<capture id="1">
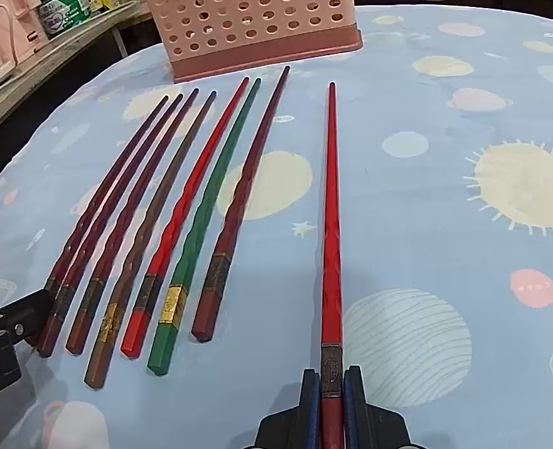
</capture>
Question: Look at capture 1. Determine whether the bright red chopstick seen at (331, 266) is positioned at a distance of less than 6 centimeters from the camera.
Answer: no

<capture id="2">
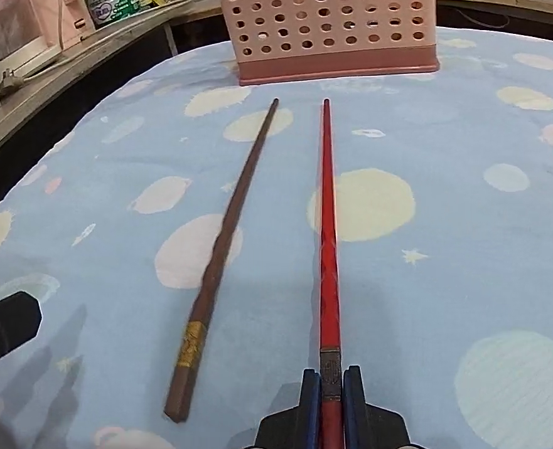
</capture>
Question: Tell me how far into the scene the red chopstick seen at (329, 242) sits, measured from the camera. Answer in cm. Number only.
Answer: 16.4

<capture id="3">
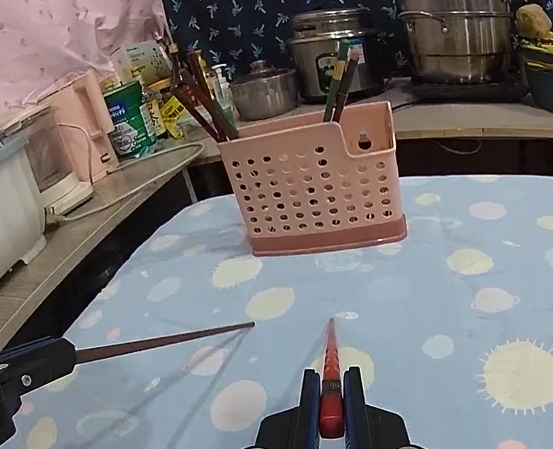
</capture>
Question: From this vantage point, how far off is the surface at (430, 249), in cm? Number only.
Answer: 38.4

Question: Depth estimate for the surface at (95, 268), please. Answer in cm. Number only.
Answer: 70.8

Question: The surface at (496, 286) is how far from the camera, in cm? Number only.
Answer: 30.5

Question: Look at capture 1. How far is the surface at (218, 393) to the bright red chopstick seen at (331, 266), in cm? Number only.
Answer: 6.5

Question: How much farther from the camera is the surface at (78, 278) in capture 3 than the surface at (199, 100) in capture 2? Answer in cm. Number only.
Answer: 34.6

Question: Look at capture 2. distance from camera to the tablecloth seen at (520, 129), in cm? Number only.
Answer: 21.0

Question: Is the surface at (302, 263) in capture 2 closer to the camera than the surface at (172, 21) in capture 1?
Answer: yes

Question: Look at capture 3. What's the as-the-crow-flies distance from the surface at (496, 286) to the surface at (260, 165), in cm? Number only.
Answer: 26.5

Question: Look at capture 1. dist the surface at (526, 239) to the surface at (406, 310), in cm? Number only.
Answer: 6.4

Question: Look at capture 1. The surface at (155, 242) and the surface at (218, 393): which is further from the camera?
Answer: surface at (155, 242)

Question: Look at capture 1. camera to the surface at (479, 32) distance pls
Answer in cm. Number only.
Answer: 31.8

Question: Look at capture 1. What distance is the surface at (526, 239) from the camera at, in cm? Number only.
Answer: 14.0

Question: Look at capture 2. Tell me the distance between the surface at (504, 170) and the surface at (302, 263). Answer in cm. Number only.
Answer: 12.1

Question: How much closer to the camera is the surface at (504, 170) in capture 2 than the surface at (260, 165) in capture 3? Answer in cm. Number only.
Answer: 23.0

